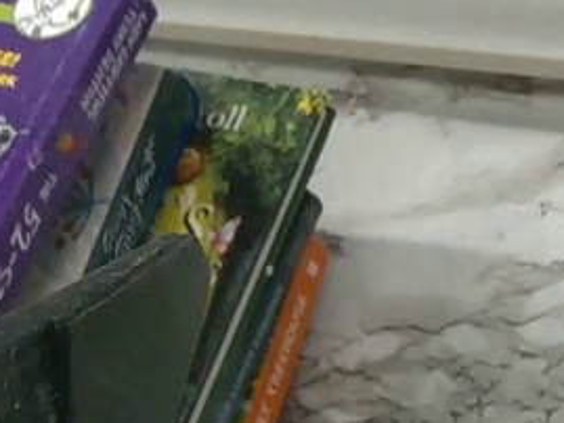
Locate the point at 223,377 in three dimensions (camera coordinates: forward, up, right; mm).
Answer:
(334, -57, -18)

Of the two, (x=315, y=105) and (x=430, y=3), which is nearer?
(x=315, y=105)

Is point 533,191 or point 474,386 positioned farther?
point 533,191

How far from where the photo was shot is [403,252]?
17.73 inches

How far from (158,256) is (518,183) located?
1.079 feet

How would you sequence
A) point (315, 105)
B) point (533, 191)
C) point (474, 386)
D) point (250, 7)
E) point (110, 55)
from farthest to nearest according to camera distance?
point (250, 7)
point (533, 191)
point (474, 386)
point (315, 105)
point (110, 55)

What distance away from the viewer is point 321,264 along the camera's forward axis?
1.435ft

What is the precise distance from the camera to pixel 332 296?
0.459 metres

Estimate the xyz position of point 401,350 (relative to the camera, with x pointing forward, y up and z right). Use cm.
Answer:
(42.5, -6.4, 5.6)

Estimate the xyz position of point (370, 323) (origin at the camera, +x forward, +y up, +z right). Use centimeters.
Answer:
(44.0, -5.3, 4.3)

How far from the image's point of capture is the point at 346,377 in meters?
0.432

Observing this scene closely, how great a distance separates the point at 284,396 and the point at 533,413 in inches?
4.28

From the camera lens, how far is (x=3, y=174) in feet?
0.861

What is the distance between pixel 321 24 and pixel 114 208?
0.642ft

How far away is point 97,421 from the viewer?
0.119 meters

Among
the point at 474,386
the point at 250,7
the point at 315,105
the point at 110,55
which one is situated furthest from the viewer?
the point at 250,7

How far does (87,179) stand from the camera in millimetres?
309

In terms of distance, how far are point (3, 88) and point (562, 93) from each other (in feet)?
0.919

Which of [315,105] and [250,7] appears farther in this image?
[250,7]

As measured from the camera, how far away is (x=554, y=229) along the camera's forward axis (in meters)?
0.415

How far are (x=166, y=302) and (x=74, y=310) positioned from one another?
2.6 cm

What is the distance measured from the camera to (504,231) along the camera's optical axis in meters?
0.429

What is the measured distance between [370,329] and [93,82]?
0.681 ft
